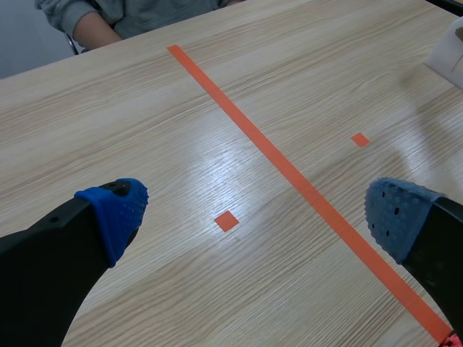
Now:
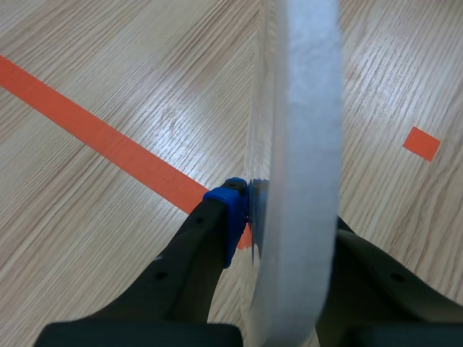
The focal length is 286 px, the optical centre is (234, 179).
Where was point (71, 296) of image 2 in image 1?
[184, 139]
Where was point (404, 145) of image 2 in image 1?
[351, 136]
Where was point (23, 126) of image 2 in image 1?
[184, 77]
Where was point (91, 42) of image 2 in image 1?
[224, 55]
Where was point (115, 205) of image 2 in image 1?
[213, 116]
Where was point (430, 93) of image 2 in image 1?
[375, 122]
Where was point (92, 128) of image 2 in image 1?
[213, 87]
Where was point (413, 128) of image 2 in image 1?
[359, 132]
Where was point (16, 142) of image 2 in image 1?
[179, 82]
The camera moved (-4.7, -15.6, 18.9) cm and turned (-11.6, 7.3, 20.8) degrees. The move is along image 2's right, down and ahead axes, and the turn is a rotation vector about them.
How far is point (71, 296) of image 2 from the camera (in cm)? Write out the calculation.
In image 1: (184, 139)
Lens distortion: small
Corrected for the turn = (184, 139) rotated by (11.6, -7.3, -20.8) degrees = (120, 106)
Disparity in y = 106 - 296 = -190 px
Pixels from centre = 106 - 179 = -73 px
Depth = (focal length * move down - pixels from centre * move ahead) / disparity = (286 * (-15.6) - (-73) * 18.9) / (-190) = (-4461.6 - (-1379.7)) / (-190) = -3081.9 / (-190) = 16.2 cm
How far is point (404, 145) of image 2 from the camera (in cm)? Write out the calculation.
In image 1: (351, 136)
Lens distortion: small
Corrected for the turn = (351, 136) rotated by (11.6, -7.3, -20.8) degrees = (284, 44)
Disparity in x = 284 - 404 = -120 px
Pixels from centre = 284 - 234 = 50 px
Depth = (focal length * move right - pixels from centre * move ahead) / disparity = (286 * (-4.7) - 50 * 18.9) / (-120) = (-1344.2 - 945) / (-120) = -2289.2 / (-120) = 19.1 cm
